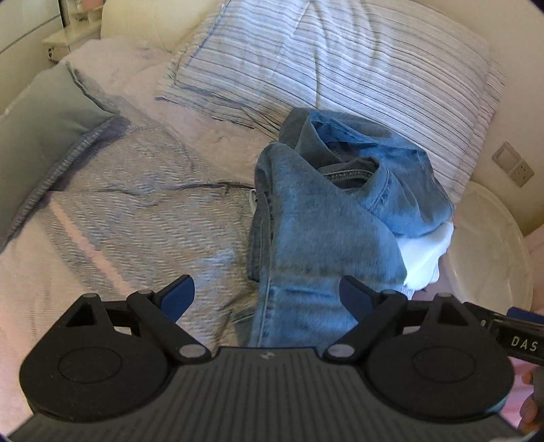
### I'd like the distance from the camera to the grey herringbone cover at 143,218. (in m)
It's roughly 0.415 meters from the lens.

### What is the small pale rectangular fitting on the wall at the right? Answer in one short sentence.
It looks like a wall power socket.

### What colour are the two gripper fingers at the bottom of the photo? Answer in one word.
Black

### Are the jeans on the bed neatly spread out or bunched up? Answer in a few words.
Loosely bunched up

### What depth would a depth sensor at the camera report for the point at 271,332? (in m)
That's 0.312 meters.

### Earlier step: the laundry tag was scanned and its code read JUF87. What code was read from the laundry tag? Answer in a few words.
JUF87

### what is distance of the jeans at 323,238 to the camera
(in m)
0.283 meters.

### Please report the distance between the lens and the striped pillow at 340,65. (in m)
It's roughly 0.409 meters from the lens.

